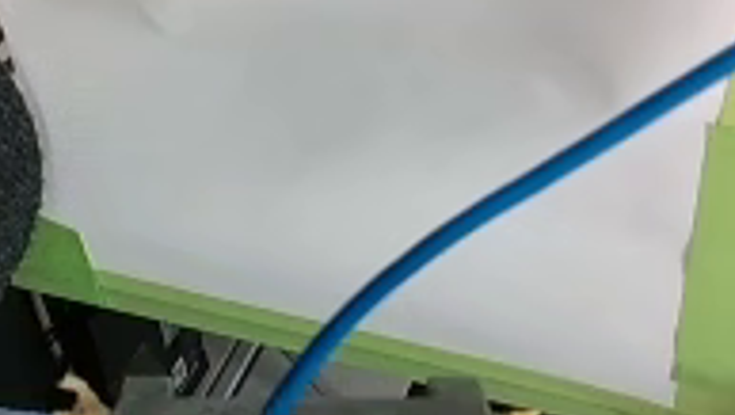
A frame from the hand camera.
Query: Depth of the white sheet at pixel (382, 51) from the viewer? Use a full sentence.
Result: In this image, the depth of the white sheet at pixel (382, 51) is roughly 338 millimeters.
Query: Depth of the point at (660, 397) from the viewer? Use a full sentence.
Result: In this image, the depth of the point at (660, 397) is roughly 397 millimeters.
Query: Depth of the point at (474, 165) from the viewer? Use a full sentence.
Result: In this image, the depth of the point at (474, 165) is roughly 352 millimeters.
Query: Depth of the point at (139, 355) from the viewer? Use a full sentence.
Result: In this image, the depth of the point at (139, 355) is roughly 911 millimeters.
Query: Depth of the point at (272, 287) from the viewer? Use a full sentence.
Result: In this image, the depth of the point at (272, 287) is roughly 440 millimeters.
Query: Depth of the point at (192, 279) from the viewer? Use a full sentence.
Result: In this image, the depth of the point at (192, 279) is roughly 458 millimeters.
